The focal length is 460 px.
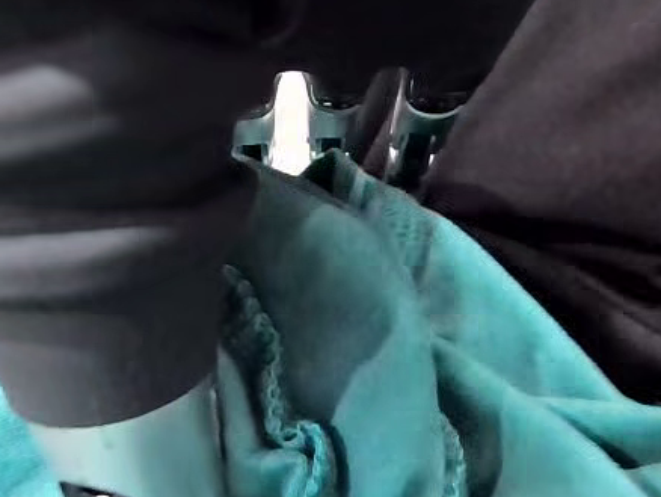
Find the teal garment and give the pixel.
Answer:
(406, 428)

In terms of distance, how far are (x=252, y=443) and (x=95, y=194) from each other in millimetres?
48

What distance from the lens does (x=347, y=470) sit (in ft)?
0.239

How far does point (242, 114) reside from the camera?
0.059 metres

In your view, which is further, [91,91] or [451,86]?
[451,86]

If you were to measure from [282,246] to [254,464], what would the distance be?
1.58 inches

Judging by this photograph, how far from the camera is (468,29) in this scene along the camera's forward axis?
76 millimetres

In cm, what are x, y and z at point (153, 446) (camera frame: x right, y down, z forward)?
(-2.5, 2.8, 6.0)

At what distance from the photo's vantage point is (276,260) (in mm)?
88

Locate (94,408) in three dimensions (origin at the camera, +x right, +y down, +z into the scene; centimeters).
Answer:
(-3.2, 2.2, 5.7)

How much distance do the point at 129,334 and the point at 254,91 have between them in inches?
1.36

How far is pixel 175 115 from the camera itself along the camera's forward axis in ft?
0.161

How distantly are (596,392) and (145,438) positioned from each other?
0.301ft

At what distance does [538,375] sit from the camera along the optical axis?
0.104 metres

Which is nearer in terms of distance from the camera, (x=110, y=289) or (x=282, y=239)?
(x=110, y=289)

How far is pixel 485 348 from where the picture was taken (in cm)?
10.6

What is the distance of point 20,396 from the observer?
0.056m
